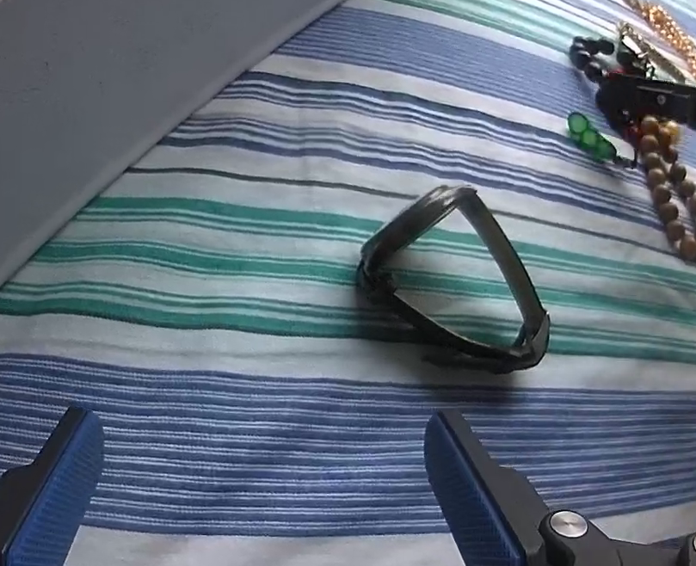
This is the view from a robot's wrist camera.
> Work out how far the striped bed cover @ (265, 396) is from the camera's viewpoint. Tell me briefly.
Around 6.5 inches.
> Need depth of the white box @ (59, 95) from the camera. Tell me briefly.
5.0 inches.
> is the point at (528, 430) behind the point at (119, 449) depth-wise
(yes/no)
yes
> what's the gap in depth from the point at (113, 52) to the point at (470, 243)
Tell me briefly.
The point at (470, 243) is 3.1 inches farther back.
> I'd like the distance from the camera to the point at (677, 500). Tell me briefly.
Depth: 7.6 inches.
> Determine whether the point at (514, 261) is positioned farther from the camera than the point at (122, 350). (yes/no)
yes
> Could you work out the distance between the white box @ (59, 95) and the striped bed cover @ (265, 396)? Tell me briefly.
4.4 inches
